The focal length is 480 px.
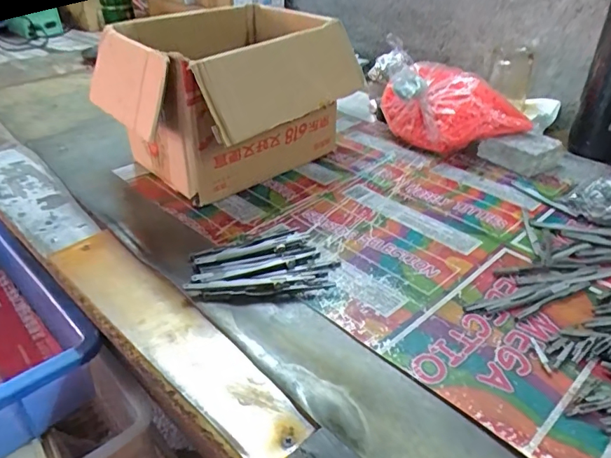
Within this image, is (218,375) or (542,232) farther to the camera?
(542,232)

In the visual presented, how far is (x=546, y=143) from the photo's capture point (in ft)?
1.802

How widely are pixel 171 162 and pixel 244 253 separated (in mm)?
147

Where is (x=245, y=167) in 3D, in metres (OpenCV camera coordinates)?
(-0.064, -0.065, 0.508)

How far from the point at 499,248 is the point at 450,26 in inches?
17.19

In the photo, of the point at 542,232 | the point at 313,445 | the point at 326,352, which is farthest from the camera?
the point at 542,232

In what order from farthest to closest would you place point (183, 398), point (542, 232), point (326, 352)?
point (542, 232) → point (326, 352) → point (183, 398)

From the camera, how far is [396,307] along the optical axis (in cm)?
37.2

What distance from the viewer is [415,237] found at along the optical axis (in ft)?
1.479

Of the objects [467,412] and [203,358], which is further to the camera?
[203,358]

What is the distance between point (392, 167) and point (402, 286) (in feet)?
0.693

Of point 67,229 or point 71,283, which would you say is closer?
point 71,283

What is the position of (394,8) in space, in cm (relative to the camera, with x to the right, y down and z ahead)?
(14.6, -36.1, 78.2)

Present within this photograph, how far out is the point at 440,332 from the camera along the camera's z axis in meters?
0.348

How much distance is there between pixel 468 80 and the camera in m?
0.573

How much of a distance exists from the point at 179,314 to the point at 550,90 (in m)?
0.582

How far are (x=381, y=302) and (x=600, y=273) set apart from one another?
188 millimetres

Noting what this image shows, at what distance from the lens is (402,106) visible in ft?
1.961

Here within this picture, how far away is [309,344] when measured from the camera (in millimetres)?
335

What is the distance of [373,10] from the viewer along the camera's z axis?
0.813 m

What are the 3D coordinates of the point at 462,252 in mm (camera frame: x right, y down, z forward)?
(142, 21, 431)

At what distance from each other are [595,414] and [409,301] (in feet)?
0.459

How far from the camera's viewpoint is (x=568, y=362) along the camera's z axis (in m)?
0.322
